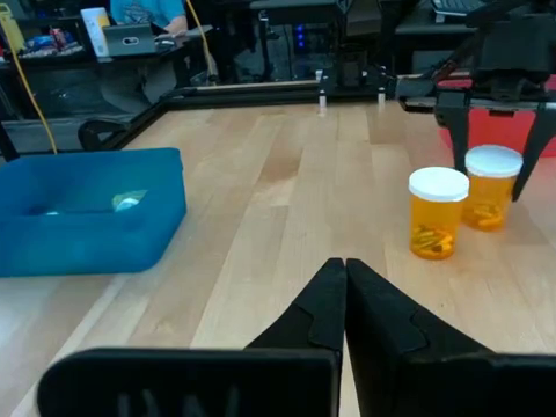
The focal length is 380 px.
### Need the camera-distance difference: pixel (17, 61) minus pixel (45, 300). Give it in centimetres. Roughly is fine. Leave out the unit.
186

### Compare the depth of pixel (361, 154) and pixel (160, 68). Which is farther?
pixel (160, 68)

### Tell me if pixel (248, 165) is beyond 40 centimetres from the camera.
Yes

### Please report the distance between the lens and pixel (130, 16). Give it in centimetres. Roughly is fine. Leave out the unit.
213

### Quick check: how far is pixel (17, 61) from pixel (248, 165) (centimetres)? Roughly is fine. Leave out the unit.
229

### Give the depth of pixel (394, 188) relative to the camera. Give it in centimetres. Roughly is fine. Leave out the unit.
41

